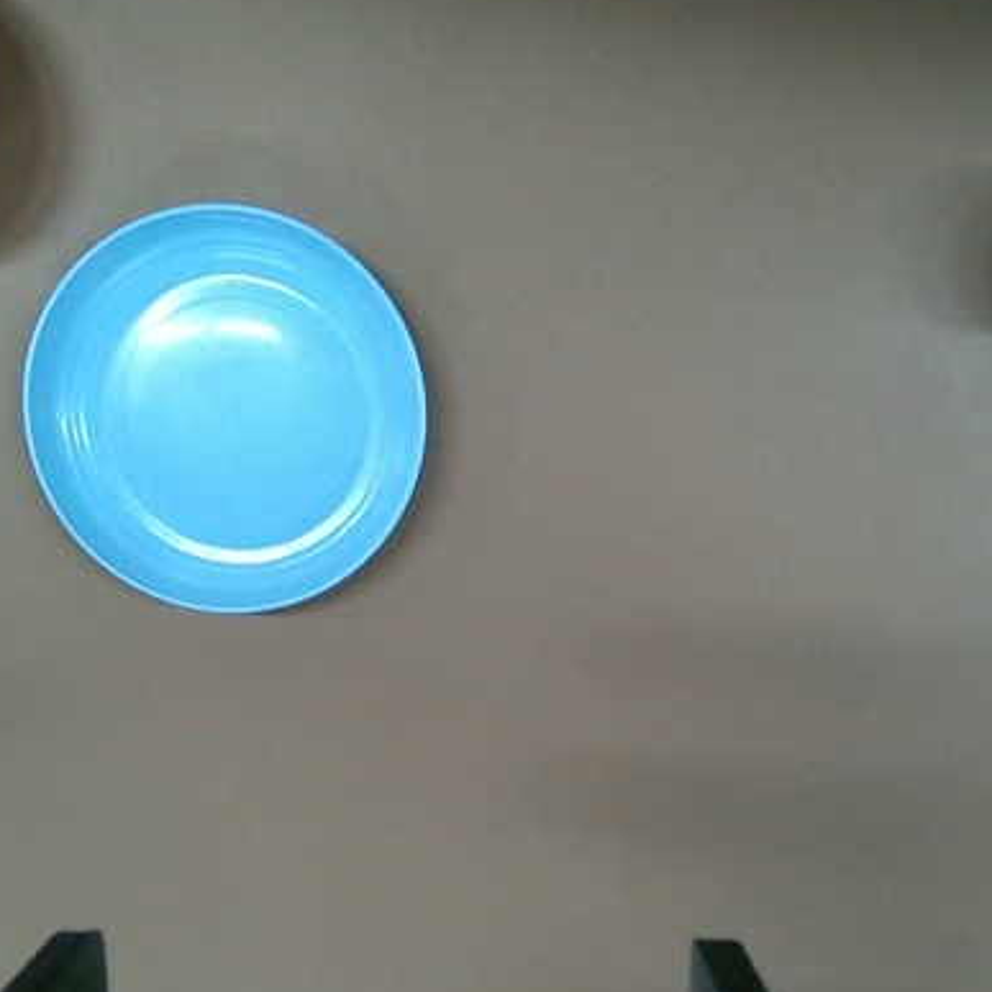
> tool tip to the blue plate located at <224, 398>, distance please
15.6 inches
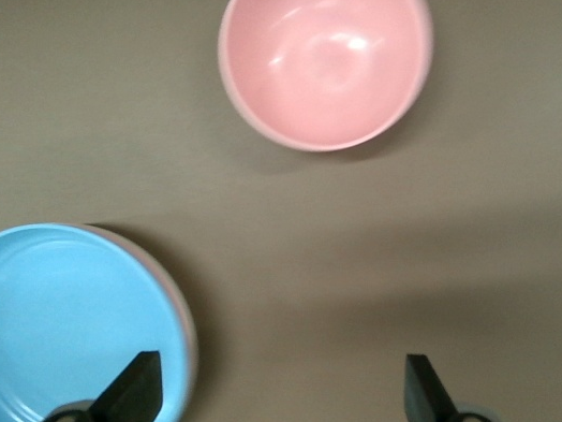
> tool tip to the blue plate located at <68, 300>, distance please
10.0 inches
